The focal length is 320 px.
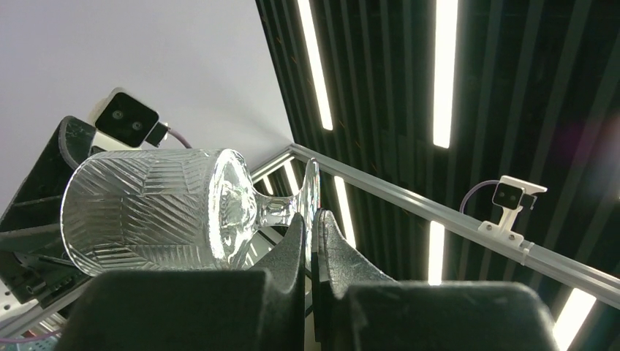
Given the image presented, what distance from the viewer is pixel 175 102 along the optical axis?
2.403 ft

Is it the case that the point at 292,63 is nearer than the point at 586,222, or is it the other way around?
the point at 586,222

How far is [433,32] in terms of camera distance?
1.616m

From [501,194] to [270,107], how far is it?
24.46 inches

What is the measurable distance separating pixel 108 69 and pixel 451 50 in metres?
1.501

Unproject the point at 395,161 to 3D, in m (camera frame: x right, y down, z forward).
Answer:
(0.583, -0.105, 2.308)

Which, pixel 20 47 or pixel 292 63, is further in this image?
pixel 292 63

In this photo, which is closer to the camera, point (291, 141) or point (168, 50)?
point (168, 50)

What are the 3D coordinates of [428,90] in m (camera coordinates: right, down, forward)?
(0.669, -0.502, 1.855)

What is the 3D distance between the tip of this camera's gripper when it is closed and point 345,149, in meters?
2.556

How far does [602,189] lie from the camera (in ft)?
4.718

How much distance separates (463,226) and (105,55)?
2.552 feet

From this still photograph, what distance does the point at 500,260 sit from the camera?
2.125 m

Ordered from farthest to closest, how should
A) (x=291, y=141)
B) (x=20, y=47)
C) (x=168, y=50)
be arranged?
(x=291, y=141) > (x=168, y=50) > (x=20, y=47)

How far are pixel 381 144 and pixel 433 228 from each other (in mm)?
736

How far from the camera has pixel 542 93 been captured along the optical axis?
143.3cm

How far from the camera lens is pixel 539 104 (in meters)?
1.465

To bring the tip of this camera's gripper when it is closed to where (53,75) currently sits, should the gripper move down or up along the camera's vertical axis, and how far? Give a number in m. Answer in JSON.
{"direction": "up", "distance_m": 0.203}

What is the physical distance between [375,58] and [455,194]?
39.72 inches

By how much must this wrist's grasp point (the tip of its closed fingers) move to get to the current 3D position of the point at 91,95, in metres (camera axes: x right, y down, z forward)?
(-0.446, -0.179, 0.473)

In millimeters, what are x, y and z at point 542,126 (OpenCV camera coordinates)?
(1080, -231, 1483)

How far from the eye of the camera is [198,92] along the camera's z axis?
29.83 inches

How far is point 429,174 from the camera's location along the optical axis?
6.978 ft

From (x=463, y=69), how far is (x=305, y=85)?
132.7 cm

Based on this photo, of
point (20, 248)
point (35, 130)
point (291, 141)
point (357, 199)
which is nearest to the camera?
point (20, 248)

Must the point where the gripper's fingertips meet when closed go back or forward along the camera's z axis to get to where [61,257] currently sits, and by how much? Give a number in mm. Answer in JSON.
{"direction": "forward", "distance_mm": 64}

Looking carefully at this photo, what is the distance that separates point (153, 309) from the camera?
1.30 inches
